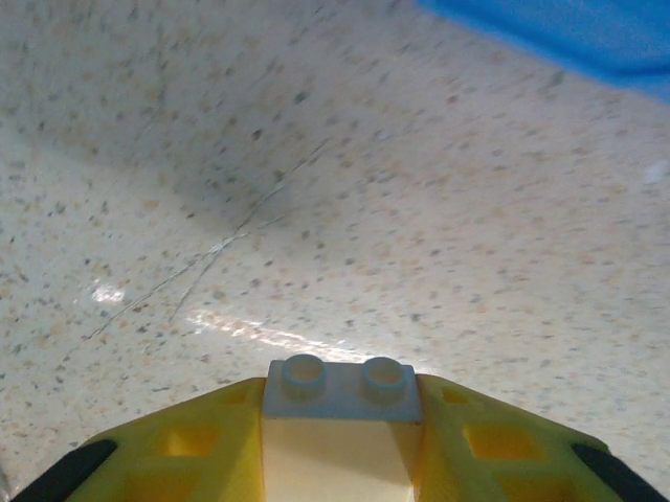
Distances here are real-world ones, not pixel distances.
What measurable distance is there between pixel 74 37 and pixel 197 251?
0.07 metres

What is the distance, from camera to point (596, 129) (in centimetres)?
15.8

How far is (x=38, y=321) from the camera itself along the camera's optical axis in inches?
5.57

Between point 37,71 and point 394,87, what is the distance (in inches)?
4.34

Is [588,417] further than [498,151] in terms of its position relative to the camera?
Yes

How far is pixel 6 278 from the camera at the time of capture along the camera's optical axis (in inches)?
5.33

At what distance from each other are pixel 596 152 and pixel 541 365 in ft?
0.32

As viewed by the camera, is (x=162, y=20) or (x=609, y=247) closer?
(x=162, y=20)

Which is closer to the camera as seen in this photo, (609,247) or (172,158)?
(172,158)

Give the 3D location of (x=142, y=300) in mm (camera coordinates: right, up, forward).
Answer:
(-69, -18, 146)

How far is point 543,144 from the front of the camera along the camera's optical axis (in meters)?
0.16

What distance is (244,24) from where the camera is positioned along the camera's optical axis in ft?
0.41

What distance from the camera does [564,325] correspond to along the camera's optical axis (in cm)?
18.5

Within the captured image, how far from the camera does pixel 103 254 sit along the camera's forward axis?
5.46 inches

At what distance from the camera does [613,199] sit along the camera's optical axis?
169mm

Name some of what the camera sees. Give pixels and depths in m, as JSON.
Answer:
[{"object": "beige brick", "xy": [340, 392], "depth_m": 0.081}]

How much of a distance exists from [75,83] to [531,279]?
0.18 m

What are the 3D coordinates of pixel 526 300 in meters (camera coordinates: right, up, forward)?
(0.083, -0.022, 0.177)
